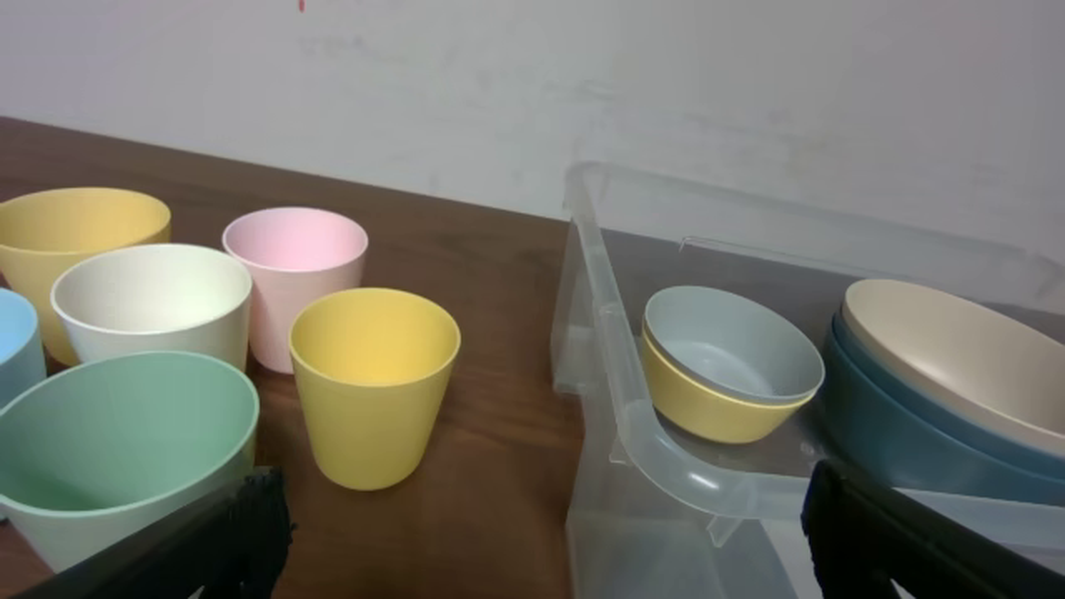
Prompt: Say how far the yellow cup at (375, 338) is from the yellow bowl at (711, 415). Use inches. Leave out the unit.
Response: 7.9

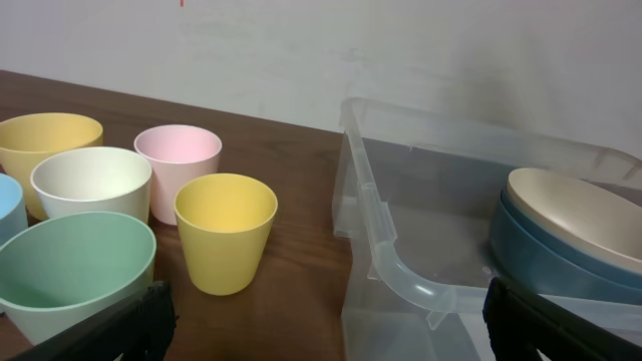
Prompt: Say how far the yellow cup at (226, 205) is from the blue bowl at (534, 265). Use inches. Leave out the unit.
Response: 12.0

